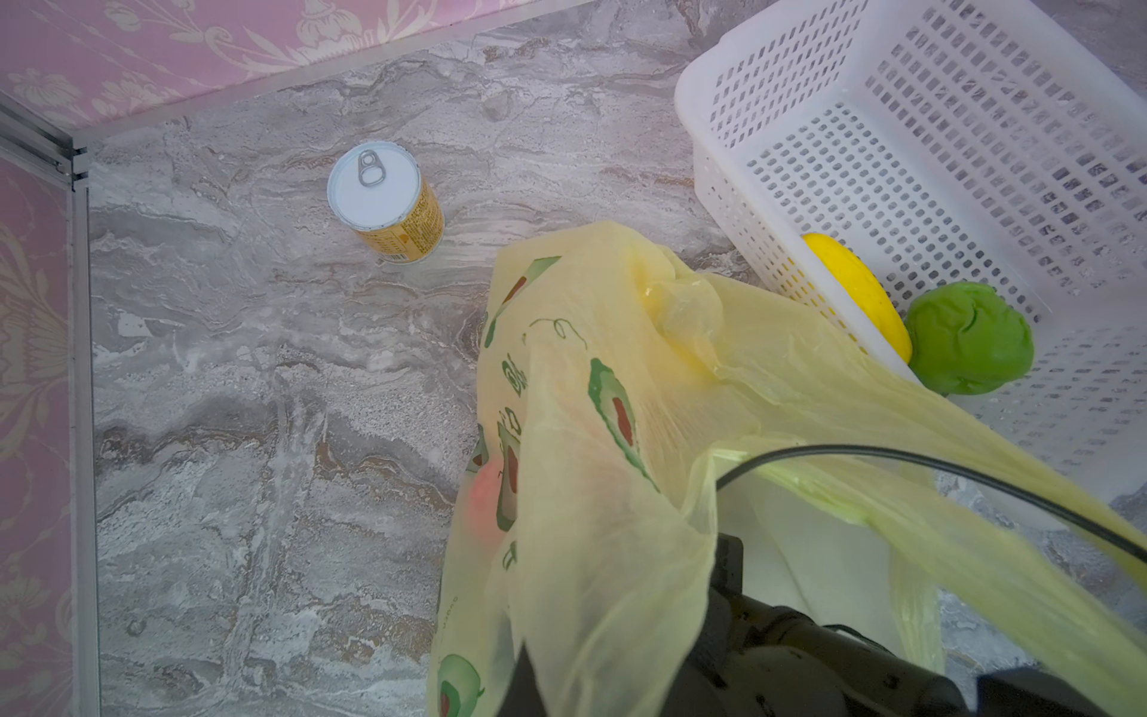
Query: Suppose a half-photo thumbnail must include the part of the white perforated basket @ (929, 130). Which half, right or left, should it show?
A: right
B: left
Result: A
Query: If this photo were rotated 360 degrees, which side would the white lid be on, right or left?
A: right
B: left
Result: B
